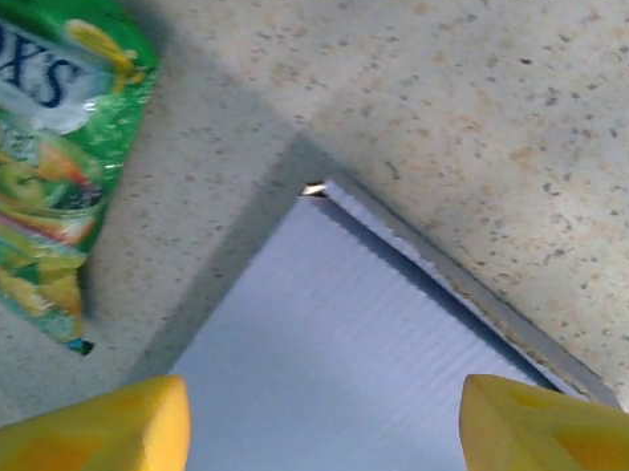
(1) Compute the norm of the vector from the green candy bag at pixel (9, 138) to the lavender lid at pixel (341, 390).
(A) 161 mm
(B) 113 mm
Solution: A
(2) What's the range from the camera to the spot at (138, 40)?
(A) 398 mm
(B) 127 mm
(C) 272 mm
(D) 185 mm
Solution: D
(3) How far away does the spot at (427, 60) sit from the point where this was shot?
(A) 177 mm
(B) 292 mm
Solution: A
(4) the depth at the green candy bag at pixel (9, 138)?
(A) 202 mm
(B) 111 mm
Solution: A
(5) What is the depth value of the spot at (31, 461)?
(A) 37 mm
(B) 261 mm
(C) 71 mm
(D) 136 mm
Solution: C
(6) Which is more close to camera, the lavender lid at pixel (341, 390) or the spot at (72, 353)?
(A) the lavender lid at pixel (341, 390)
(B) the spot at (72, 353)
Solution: A
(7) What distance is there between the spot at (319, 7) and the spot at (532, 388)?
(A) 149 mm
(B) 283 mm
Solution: A
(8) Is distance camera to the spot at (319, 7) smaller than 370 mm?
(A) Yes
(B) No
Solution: A
